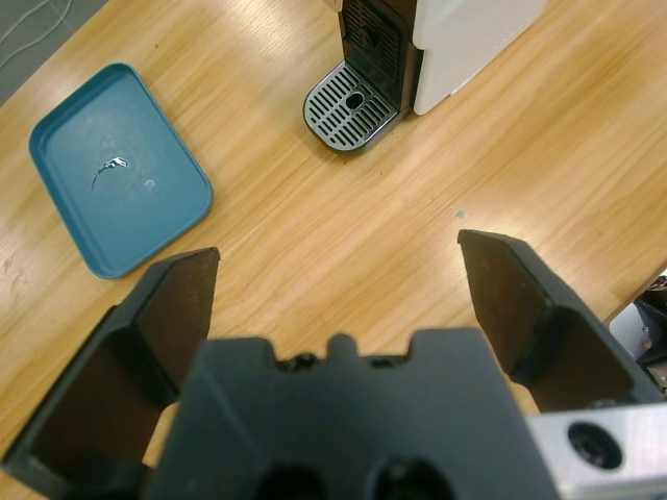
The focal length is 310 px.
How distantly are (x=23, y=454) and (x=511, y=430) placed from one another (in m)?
0.077

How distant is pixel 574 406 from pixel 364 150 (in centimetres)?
30.5

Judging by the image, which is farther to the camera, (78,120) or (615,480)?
(78,120)

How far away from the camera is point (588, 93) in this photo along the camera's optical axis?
1.040 feet

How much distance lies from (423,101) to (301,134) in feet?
0.440

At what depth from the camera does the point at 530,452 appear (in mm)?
40

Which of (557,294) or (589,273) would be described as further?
(589,273)

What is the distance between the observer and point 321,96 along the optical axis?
0.323 m

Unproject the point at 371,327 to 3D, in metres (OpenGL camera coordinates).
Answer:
(0.032, -0.060, -0.320)

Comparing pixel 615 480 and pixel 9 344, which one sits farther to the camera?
pixel 9 344

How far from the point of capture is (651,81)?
31.0cm

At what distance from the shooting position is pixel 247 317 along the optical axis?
33.6cm

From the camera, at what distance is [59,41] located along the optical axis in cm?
132.8

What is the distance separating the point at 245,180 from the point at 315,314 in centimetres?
17.1

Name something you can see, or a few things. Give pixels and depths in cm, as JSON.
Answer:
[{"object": "drip tray", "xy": [351, 104], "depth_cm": 31.8}]

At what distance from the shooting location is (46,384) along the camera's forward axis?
355 millimetres

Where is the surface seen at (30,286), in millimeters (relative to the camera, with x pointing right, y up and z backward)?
(-379, -21, -370)

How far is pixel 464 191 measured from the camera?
0.322m
